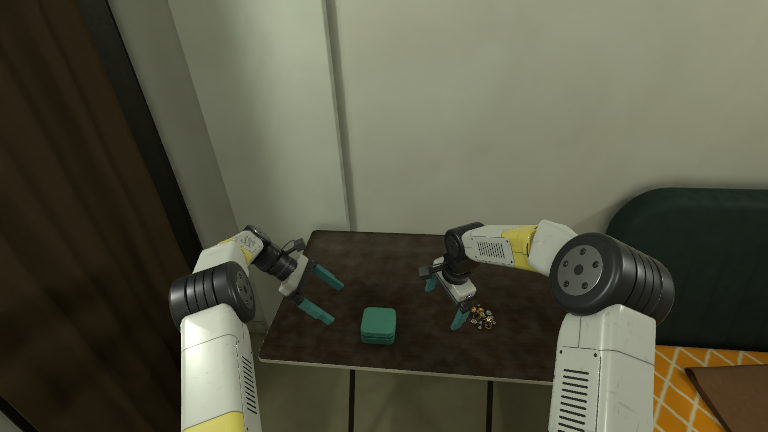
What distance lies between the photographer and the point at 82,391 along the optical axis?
1.108 m

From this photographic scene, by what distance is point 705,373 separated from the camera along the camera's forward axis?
4.282ft

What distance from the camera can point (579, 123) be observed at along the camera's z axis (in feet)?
4.196

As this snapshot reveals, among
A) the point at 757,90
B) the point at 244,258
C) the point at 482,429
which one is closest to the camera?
the point at 244,258

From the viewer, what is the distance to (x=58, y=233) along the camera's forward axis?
101.4 cm

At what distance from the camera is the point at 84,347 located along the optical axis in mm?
1067

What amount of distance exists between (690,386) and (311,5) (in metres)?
1.712

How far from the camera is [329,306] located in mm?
1237

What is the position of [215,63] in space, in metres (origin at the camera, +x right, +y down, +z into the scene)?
(-0.541, -0.490, 1.260)

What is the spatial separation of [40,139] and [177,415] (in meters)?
1.109

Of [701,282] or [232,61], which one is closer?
[232,61]

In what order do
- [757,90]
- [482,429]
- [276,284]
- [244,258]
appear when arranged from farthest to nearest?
[276,284]
[482,429]
[757,90]
[244,258]

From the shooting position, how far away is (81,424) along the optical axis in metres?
1.100

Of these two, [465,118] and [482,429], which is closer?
[465,118]

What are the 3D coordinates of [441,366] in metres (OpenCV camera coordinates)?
(0.153, 0.401, 1.045)

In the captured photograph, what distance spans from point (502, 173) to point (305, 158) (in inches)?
28.05

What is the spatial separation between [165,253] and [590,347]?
148.6 centimetres

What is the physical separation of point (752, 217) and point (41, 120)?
2110mm

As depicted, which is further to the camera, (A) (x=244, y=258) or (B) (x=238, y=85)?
(B) (x=238, y=85)

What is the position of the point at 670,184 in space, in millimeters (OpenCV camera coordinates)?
(995, -109, 1362)

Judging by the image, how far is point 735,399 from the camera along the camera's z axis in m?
1.245

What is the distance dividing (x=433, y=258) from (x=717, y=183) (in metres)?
1.000

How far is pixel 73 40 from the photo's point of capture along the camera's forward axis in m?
1.067
